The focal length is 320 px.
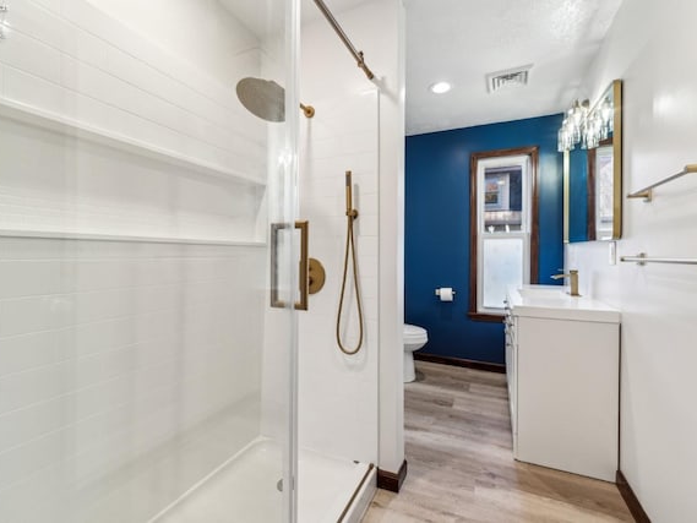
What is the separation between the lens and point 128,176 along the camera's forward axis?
119 centimetres

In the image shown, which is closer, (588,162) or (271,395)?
(271,395)

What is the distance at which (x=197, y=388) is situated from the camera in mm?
1397

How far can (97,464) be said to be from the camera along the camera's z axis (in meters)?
1.12

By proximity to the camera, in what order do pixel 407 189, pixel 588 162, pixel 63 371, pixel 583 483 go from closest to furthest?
pixel 63 371 → pixel 583 483 → pixel 588 162 → pixel 407 189

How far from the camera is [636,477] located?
1423 millimetres

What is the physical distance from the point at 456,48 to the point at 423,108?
33.1 inches

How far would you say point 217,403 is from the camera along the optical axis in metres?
1.43

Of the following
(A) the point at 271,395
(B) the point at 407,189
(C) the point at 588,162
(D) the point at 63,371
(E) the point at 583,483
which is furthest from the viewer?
(B) the point at 407,189

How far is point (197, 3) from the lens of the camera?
1.32m

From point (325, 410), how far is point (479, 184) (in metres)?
2.66

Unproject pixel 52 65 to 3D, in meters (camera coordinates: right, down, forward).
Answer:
(-0.88, -0.58, 0.98)

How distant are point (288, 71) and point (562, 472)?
2300 mm

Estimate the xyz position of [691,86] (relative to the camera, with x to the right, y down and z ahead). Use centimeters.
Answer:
(114, -58, 106)

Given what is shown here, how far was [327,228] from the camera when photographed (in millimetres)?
1759

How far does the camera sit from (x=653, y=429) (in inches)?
50.5

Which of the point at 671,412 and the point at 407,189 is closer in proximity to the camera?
the point at 671,412

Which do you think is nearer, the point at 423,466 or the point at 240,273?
the point at 240,273

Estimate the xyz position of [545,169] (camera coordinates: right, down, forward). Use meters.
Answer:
(1.85, -0.86, 3.00)

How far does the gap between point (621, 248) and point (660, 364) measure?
0.68m

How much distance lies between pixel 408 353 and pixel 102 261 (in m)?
2.42

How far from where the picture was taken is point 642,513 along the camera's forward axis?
135 cm

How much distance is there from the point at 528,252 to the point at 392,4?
2.47m
